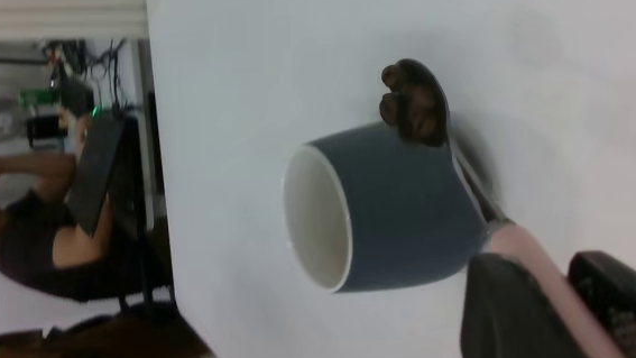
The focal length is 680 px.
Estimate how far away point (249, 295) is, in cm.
71.5
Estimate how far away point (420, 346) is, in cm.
44.1
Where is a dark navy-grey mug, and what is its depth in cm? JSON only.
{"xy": [383, 214], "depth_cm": 32.5}
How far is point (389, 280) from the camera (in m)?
0.342
